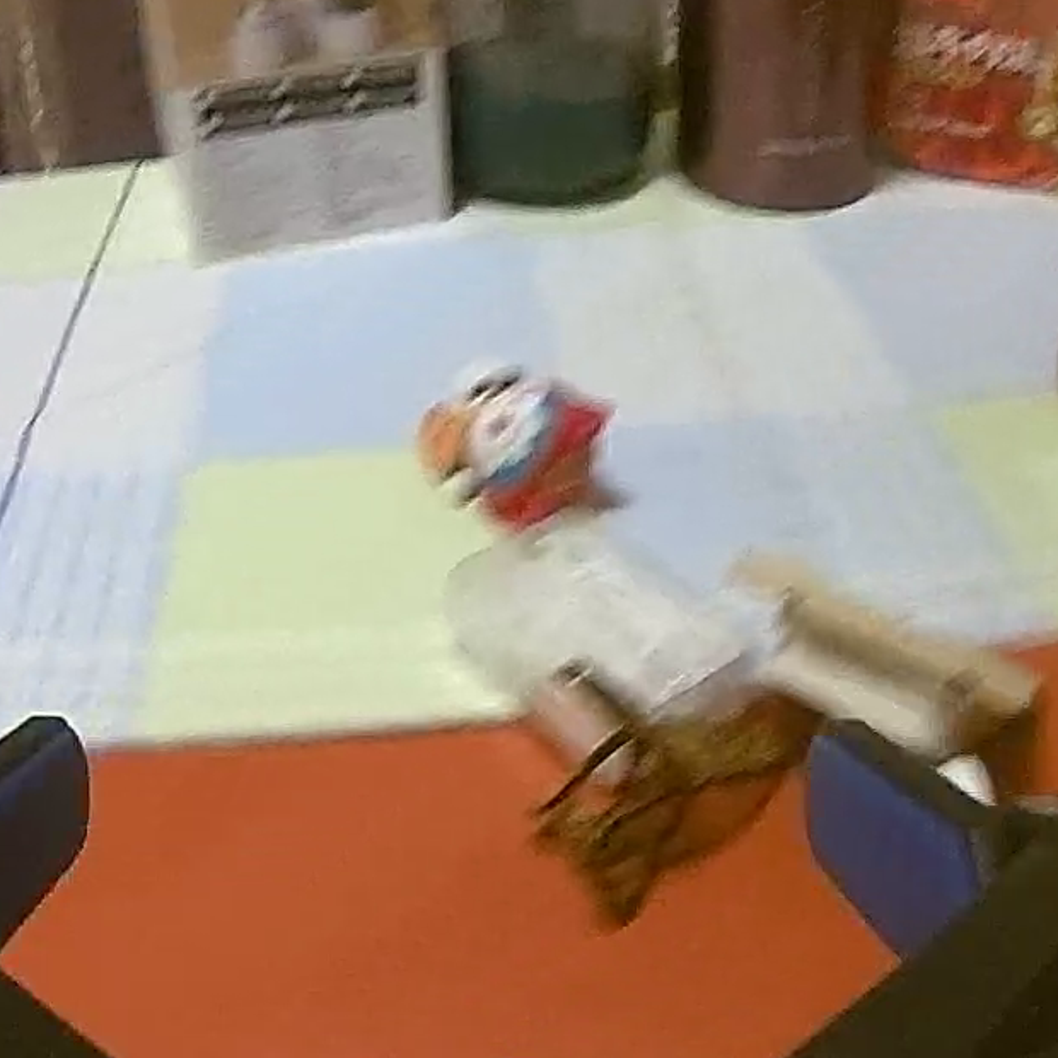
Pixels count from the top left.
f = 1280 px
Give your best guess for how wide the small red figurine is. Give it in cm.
5.0

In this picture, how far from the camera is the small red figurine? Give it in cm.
43.0

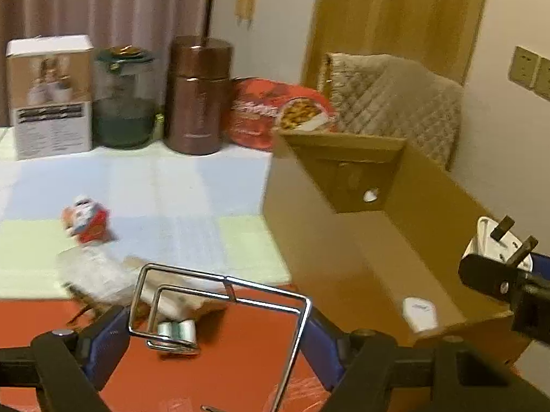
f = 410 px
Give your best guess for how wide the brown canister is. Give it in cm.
11.3

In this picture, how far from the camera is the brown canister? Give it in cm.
64.4

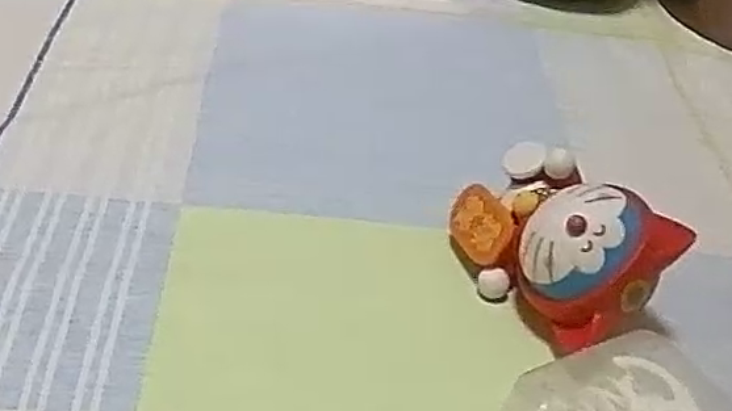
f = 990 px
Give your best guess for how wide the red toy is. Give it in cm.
4.3

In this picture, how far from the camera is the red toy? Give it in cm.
27.8

